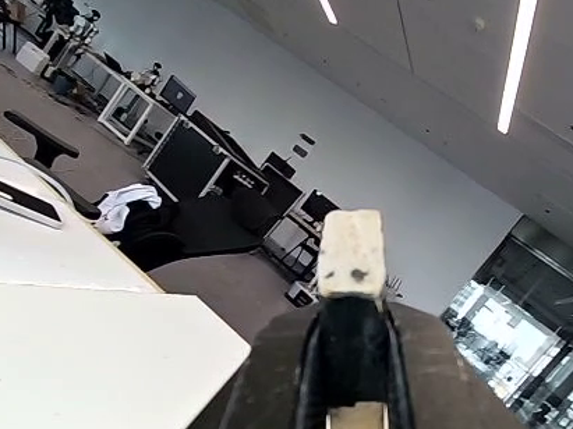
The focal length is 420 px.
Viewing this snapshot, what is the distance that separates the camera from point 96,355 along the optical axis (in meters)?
0.486

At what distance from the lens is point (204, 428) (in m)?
0.058

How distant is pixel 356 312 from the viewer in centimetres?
8.0

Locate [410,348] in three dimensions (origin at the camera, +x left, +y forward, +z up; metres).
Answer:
(-0.021, 0.066, -0.022)

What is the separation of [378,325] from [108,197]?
5.650ft

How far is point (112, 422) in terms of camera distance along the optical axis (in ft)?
1.317

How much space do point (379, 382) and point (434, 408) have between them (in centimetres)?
2.9

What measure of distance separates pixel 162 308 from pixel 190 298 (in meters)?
0.103

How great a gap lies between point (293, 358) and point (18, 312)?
50.2cm

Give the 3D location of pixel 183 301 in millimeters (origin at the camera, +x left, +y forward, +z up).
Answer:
(181, 768, -156)

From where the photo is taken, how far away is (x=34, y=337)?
45.7cm

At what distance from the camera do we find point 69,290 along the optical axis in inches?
22.91

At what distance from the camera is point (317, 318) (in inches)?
3.32

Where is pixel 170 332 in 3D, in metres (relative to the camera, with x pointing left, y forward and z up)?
(0.170, 0.636, -0.175)

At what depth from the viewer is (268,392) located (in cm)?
6.2

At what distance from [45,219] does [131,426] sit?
430 millimetres

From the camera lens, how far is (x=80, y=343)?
0.489 m

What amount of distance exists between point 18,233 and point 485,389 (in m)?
0.705
